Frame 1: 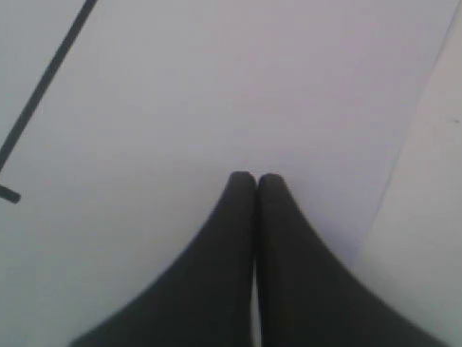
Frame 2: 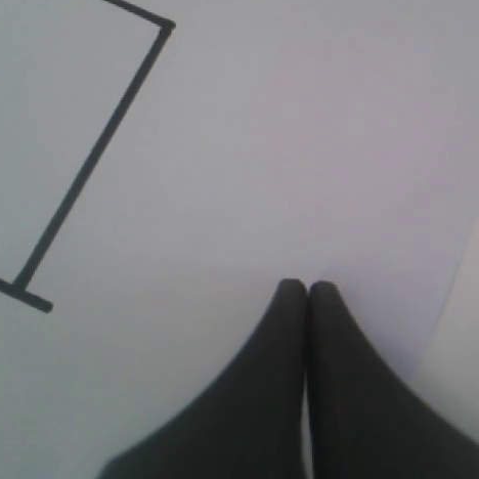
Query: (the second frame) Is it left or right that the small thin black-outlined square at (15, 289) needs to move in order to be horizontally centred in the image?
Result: right
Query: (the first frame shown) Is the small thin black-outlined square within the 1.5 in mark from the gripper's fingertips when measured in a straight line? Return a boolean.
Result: false
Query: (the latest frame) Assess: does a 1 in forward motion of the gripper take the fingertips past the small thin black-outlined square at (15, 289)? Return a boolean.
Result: true
